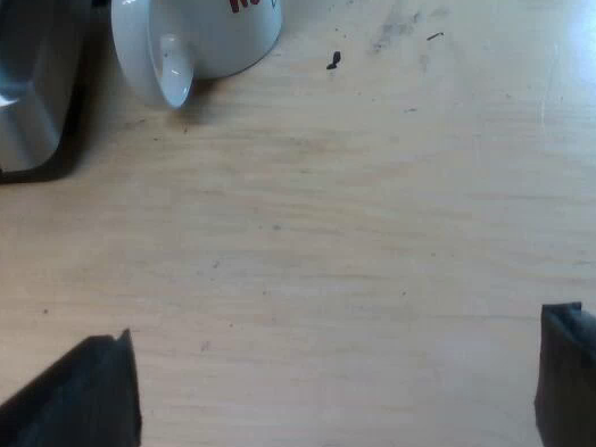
With the spot at x=532, y=423 as zero, what's the depth of the spot at x=68, y=246?
0.066m
Range to the spot at x=3, y=158?
0.329m
Report the depth value at the spot at x=134, y=256.
0.325m
Quick one: depth of the spot at x=251, y=191?
0.336m
How far off is the spot at x=83, y=133 from the spot at x=134, y=256?
0.083m
Roughly how far is the spot at x=261, y=263 from the spot at x=532, y=423 in the actual scene?
0.132m
How far from the camera would you say the spot at x=261, y=263 is?
0.316m
